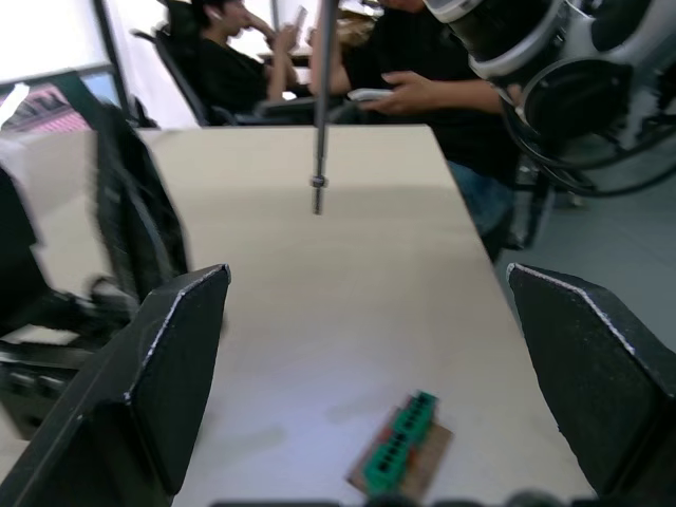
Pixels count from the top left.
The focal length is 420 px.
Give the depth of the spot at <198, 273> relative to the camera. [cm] Around 9.5 centimeters.
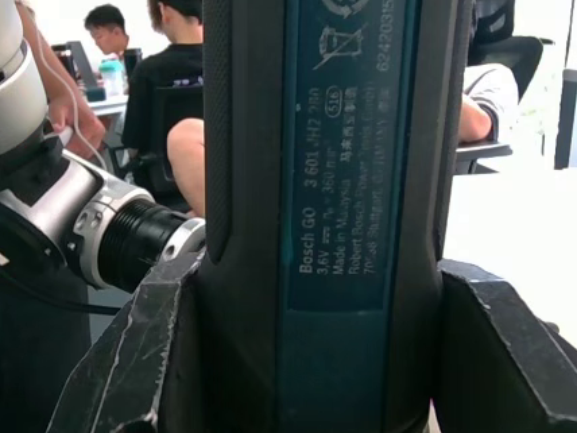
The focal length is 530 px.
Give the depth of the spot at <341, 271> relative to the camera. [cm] Around 6.8 centimeters.
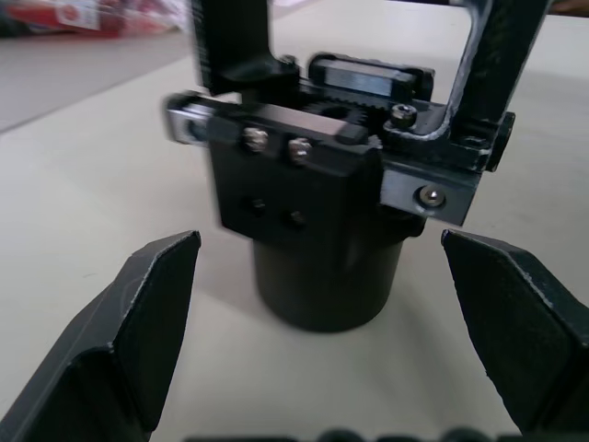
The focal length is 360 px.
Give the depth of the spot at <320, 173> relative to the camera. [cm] Around 6.6 centimeters.
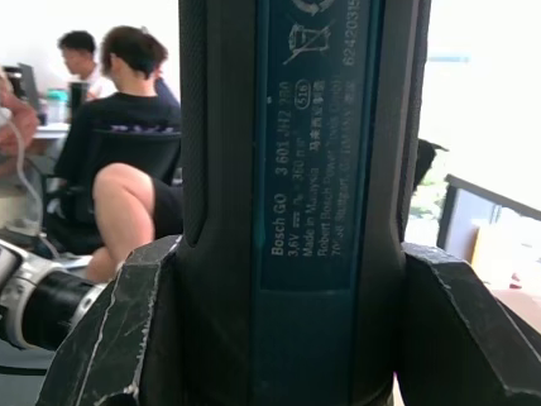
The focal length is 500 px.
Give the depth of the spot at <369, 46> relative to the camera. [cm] Around 6.3 centimeters.
